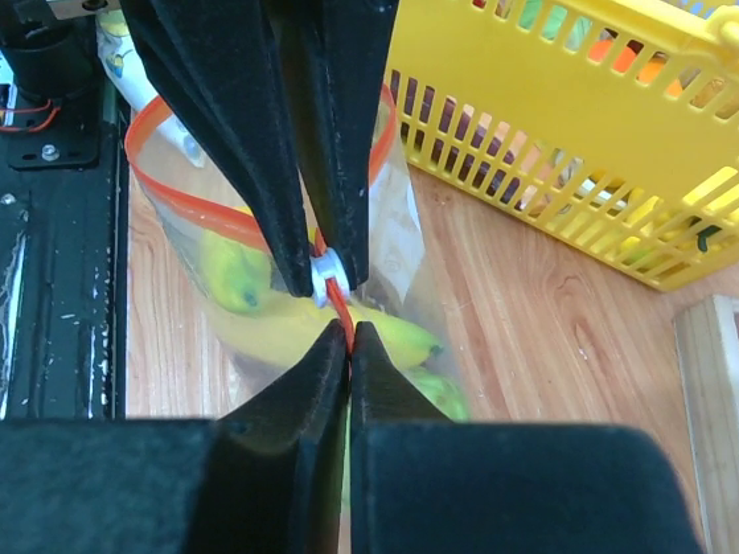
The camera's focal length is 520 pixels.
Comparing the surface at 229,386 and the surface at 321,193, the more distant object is the surface at 229,386.
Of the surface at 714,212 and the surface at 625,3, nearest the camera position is the surface at 625,3.
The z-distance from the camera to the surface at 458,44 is 343 millimetres.
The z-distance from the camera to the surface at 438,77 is 374 millimetres.
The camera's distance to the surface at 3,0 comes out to 354 millimetres.
